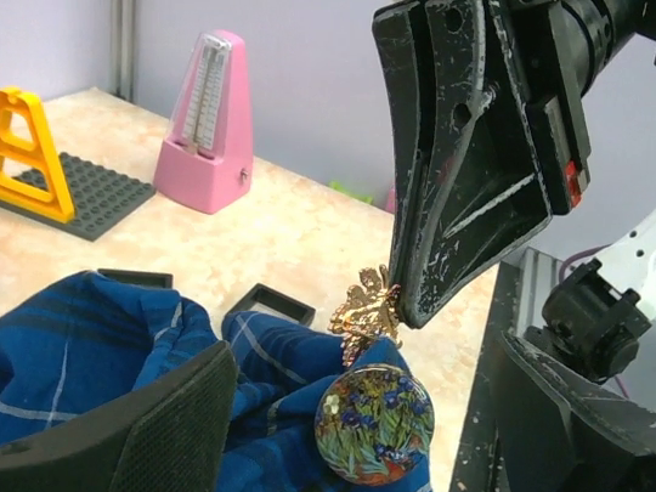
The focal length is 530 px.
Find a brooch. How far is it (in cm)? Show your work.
Position in the image: (374, 407)
Opposite edges: (331, 468), (417, 382)
Size in the image = sqrt((417 - 331)^2 + (468 - 382)^2) = 122 px
True size: about 4.1 cm
Depth = focal length * true size / size in the image = 530 * 4.1 / 122 = 17.8 cm
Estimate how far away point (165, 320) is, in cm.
21.3
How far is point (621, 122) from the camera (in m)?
0.70
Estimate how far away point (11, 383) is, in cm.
21.4
